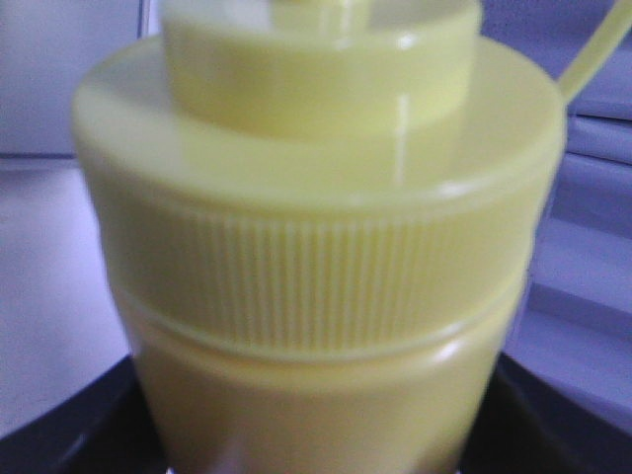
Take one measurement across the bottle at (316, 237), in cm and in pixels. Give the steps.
Physical span ≈ 6.3 cm
Endpoints: (102, 237), (532, 237)
Span in the image = 532 − 102 = 430 px
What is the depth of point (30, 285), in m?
0.200
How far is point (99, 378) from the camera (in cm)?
7.1
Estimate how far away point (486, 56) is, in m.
0.092
